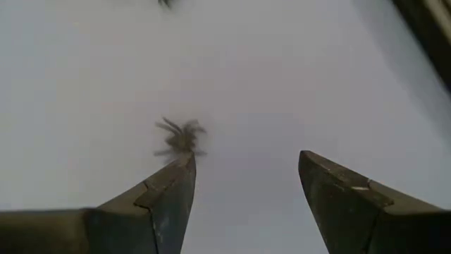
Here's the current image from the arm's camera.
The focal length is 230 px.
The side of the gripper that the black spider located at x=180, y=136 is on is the left.
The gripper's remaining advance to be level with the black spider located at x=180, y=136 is 4.7 cm.
